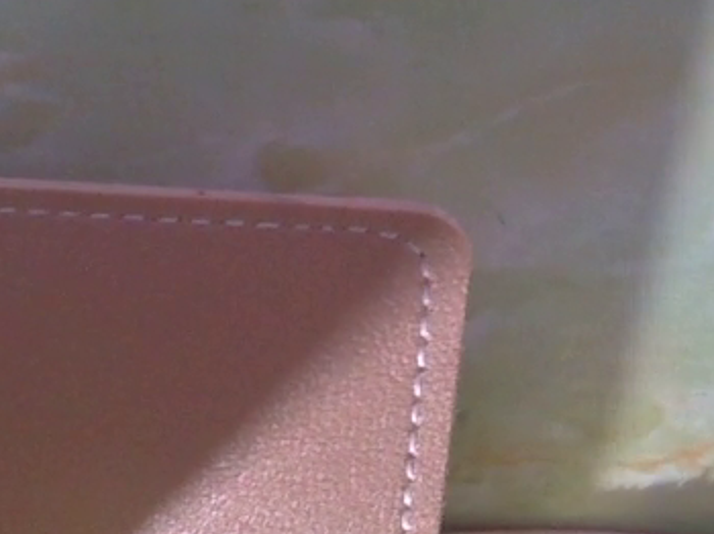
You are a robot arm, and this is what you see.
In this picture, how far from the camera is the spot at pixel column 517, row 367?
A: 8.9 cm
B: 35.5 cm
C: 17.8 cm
A
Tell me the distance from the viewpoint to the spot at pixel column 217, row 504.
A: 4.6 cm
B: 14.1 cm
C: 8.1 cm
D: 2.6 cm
C
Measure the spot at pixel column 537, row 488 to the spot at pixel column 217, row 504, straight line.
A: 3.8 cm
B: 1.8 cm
A
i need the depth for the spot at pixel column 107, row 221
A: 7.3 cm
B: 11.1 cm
A
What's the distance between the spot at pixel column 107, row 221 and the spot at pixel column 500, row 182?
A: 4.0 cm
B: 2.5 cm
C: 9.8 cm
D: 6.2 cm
A
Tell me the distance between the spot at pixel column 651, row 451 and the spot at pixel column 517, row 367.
1.9 cm
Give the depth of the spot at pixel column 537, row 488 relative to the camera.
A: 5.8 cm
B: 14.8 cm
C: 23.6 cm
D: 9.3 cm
D
